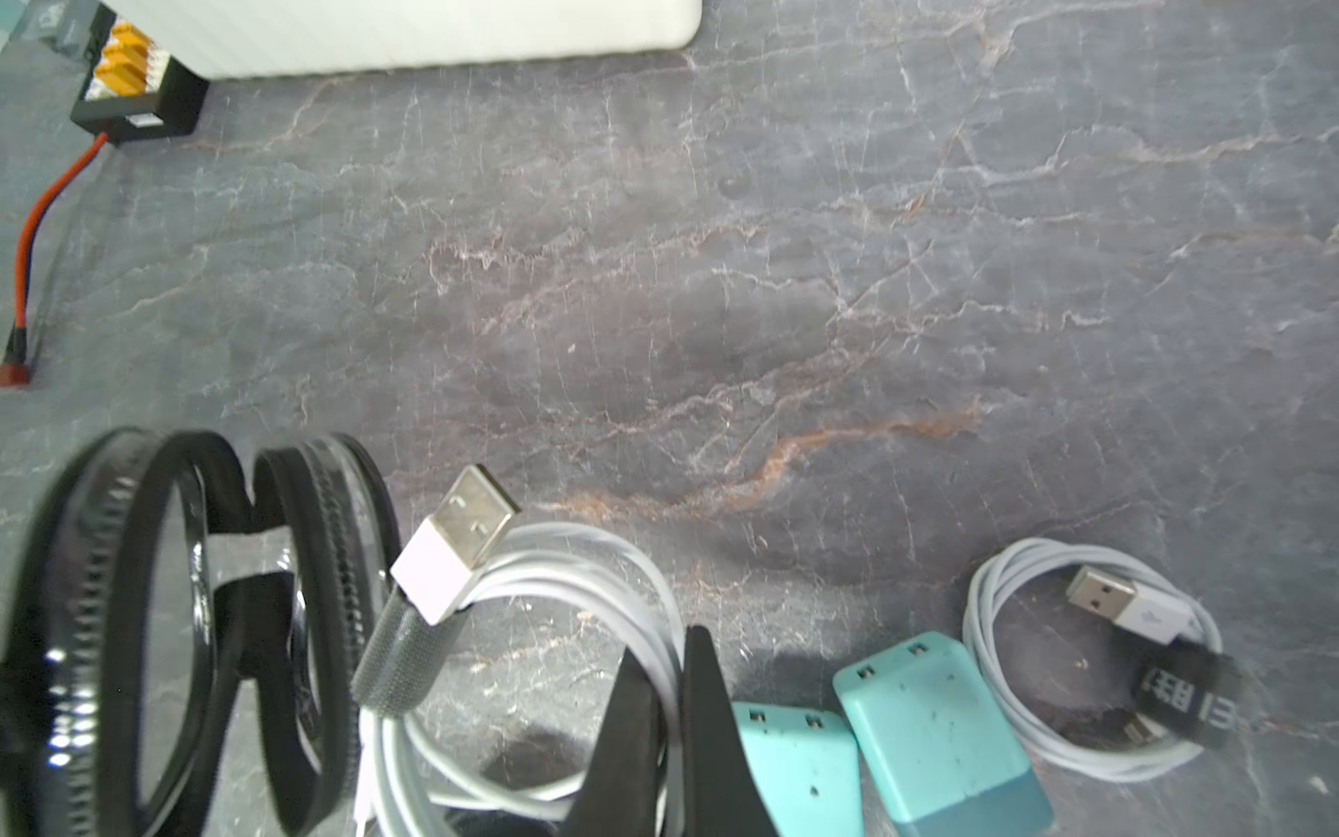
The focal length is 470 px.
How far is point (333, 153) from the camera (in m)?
0.263
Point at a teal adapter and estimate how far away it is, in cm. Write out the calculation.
Pixel: (946, 757)
Opposite edges: (874, 780), (1006, 721)
Apparent span = √((1006 - 874)² + (780 - 721)²) = 145 px
True span ≈ 4.0 cm
Depth = focal length · true span / apparent span = 470 · 4.0 / 145 = 13.0 cm
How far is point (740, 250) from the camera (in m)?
0.208
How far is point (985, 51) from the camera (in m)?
0.210
